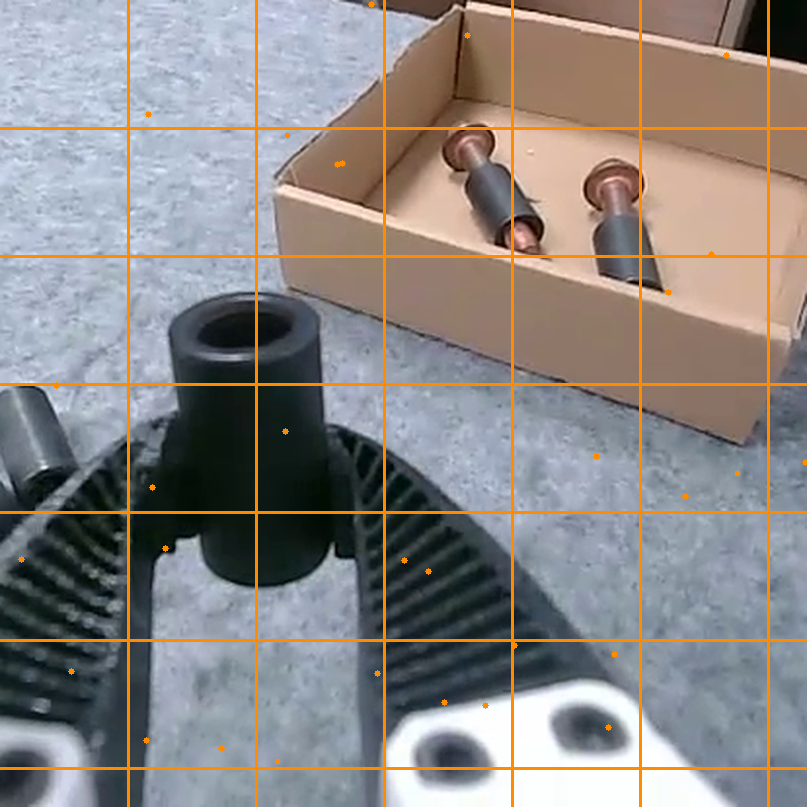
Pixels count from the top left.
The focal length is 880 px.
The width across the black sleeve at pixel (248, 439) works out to 21 mm.
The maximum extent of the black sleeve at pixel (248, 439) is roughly 42 mm.
